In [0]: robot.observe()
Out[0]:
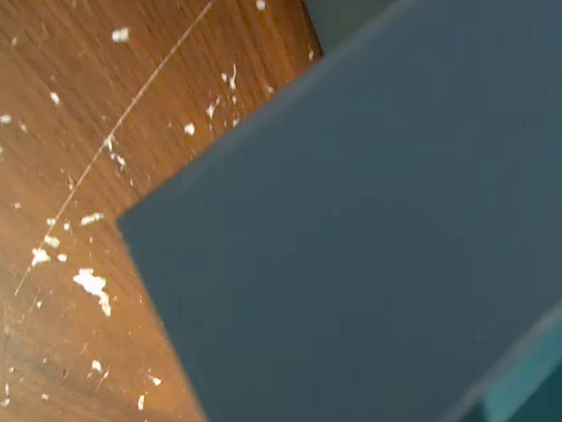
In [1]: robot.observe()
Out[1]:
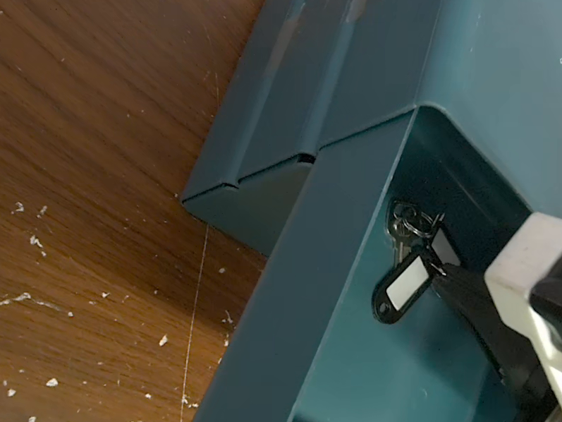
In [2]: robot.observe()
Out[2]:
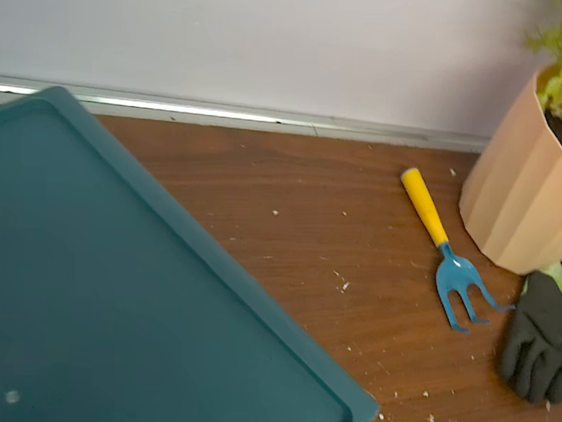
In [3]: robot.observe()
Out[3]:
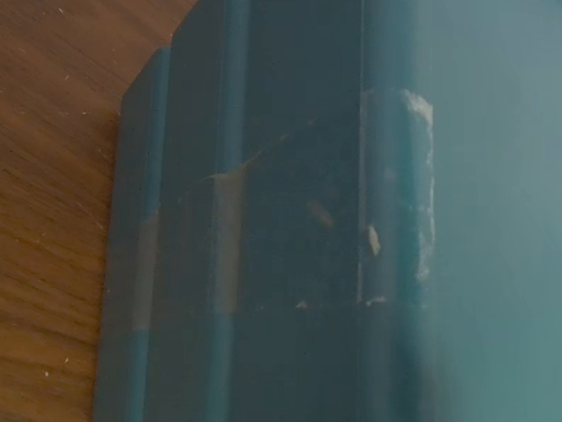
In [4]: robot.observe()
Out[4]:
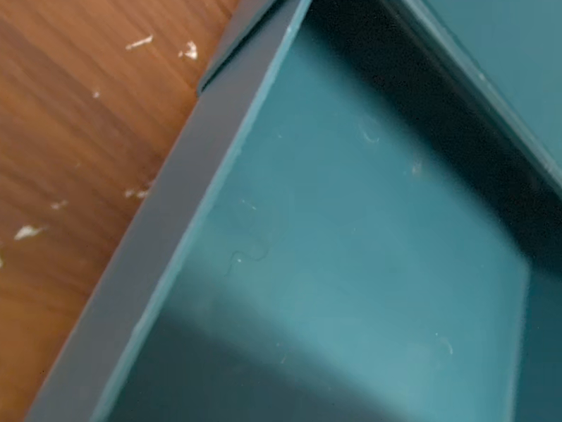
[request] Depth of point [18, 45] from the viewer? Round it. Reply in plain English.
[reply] Looking through the camera, point [18, 45] is about 14 cm away.
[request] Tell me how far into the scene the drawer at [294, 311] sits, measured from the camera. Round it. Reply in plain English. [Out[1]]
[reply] Relative to the camera, the drawer at [294, 311] sits at a depth of 17 cm.
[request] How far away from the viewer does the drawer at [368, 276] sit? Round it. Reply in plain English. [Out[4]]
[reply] Measured from the camera, the drawer at [368, 276] is 17 cm away.
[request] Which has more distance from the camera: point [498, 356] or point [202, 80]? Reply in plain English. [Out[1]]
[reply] Between point [202, 80] and point [498, 356], the object deeper in the scene is point [202, 80].
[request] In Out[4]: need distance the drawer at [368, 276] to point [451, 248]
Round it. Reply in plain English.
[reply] Going straight from the drawer at [368, 276] to point [451, 248] covers 5 cm.
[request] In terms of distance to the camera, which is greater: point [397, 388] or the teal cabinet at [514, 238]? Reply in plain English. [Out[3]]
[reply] Seen from the camera, of point [397, 388] and the teal cabinet at [514, 238] the further one is the teal cabinet at [514, 238].
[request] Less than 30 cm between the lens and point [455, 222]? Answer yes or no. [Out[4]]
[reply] Yes.
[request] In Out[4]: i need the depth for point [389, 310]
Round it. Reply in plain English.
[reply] Measured from the camera, point [389, 310] is 17 cm away.
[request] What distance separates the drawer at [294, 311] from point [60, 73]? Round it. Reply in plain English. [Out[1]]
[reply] The vector from the drawer at [294, 311] to point [60, 73] has a length of 23 cm.
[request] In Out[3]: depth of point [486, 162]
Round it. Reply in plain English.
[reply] The distance between the lens and point [486, 162] is 13 cm.
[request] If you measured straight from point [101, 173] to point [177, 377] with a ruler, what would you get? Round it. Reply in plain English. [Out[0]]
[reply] Between point [101, 173] and point [177, 377], the distance is 13 cm.
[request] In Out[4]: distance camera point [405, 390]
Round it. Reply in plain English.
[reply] The depth of point [405, 390] is 17 cm.
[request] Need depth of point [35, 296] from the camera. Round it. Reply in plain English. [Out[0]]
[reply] The range from the camera to point [35, 296] is 24 cm.
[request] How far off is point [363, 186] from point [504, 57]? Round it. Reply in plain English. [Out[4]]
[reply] The distance separating point [504, 57] and point [363, 186] is roughly 8 cm.
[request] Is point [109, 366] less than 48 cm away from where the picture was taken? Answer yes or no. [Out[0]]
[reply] Yes.
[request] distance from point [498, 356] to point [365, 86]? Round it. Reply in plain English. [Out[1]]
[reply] As the crow flies, point [498, 356] to point [365, 86] is 13 cm.
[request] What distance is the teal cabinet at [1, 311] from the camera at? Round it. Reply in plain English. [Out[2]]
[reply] In camera coordinates, the teal cabinet at [1, 311] has a depth of 19 cm.
